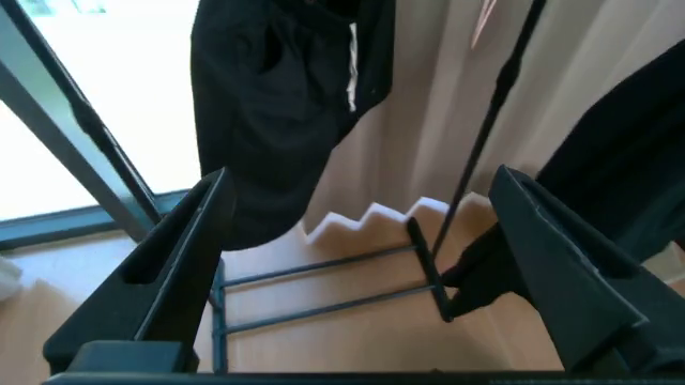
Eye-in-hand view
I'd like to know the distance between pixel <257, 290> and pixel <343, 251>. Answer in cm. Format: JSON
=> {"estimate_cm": 35.2}
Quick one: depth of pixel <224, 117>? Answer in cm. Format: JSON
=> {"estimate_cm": 41.0}
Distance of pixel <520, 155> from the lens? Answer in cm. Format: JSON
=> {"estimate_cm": 125.3}
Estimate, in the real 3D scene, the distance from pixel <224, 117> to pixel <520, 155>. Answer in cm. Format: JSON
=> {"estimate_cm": 115.2}
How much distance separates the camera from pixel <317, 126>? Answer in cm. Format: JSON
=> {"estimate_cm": 57.8}
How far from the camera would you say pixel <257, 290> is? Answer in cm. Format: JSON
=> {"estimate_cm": 128.3}
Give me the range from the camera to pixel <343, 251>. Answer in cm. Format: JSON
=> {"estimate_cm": 137.5}
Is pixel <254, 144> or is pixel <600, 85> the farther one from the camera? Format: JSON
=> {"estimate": "pixel <600, 85>"}
